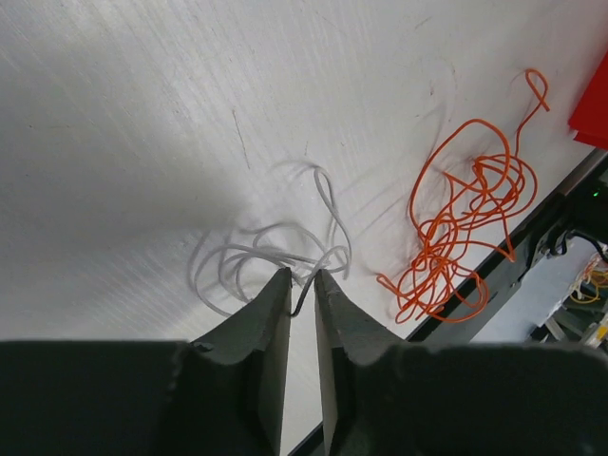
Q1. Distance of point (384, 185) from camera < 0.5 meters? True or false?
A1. True

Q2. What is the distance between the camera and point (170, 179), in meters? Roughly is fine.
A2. 0.12 meters

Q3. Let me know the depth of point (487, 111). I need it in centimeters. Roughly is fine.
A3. 23 centimeters

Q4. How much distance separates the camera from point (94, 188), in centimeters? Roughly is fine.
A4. 11 centimeters

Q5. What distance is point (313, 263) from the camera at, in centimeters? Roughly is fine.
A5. 20 centimeters

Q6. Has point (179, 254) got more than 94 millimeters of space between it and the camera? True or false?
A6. True

